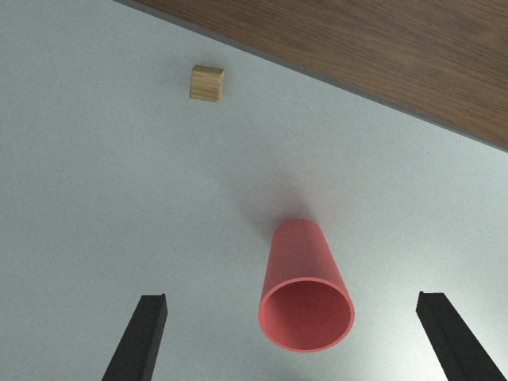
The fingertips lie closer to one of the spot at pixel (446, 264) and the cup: the cup.
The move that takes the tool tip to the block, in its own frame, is 5.0cm to the left, 0.5cm up and 24.8cm forward.
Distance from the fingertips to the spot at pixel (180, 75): 28.3cm.
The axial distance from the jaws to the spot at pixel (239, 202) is 26.6cm.
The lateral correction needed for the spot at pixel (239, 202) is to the left.
